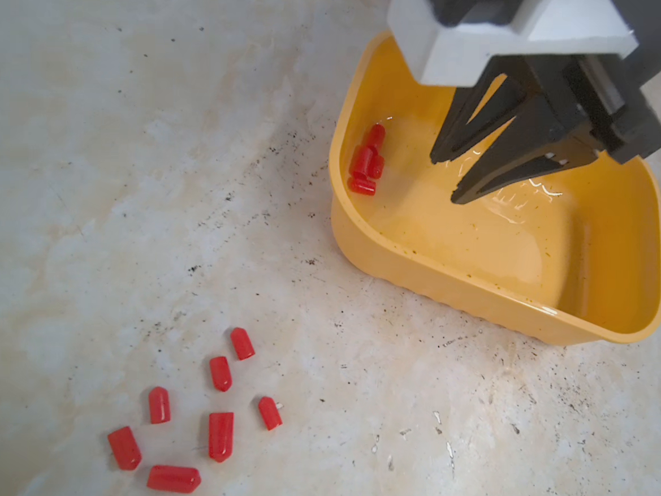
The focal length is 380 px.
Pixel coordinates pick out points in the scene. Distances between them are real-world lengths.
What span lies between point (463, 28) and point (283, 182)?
7.21 inches

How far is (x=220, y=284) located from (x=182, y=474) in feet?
0.33

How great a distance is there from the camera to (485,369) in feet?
0.82

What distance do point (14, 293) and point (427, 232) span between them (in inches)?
9.74

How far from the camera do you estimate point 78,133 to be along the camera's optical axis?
0.27 meters

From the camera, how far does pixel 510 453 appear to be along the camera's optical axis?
0.755 ft

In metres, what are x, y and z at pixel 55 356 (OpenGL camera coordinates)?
(-0.140, -0.054, -0.214)

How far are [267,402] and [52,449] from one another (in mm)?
102

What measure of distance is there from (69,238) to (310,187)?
0.14 m

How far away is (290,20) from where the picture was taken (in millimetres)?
337

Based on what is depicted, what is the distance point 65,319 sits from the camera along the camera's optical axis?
22.1cm

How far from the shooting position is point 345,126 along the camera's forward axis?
0.22 metres

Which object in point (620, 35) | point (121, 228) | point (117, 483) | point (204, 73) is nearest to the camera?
point (620, 35)

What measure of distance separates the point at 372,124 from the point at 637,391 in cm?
29.2

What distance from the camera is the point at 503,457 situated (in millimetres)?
228

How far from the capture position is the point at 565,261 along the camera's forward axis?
29.7cm

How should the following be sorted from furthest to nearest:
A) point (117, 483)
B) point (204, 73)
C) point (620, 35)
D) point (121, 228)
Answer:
point (204, 73)
point (121, 228)
point (117, 483)
point (620, 35)

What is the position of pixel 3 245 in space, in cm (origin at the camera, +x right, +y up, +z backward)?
(-17.2, -0.1, -23.2)

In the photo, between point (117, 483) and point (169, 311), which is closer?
point (117, 483)

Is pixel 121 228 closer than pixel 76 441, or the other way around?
pixel 76 441

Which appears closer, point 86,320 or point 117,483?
point 117,483

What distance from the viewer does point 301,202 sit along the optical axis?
0.27 metres

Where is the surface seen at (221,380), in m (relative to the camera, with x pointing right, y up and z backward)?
(-0.059, -0.070, -0.214)
